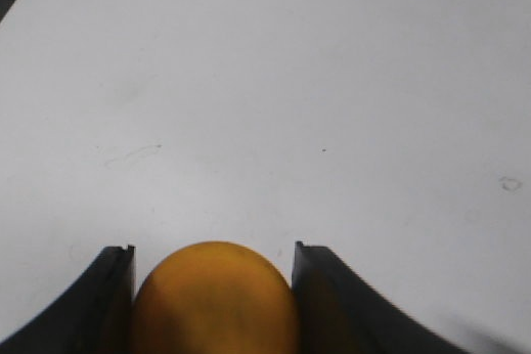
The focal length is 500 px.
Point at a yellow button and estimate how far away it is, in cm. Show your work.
Position in the image: (215, 330)
Endpoints: (131, 333), (298, 333)
Span in the image = 298 - 131 = 167 px
Real span ≈ 3.7 cm
Depth = focal length * real span / span in the image = 500 * 3.7 / 167 = 11.1 cm
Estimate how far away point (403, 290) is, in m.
0.198
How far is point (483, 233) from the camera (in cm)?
20.6
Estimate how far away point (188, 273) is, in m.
0.111
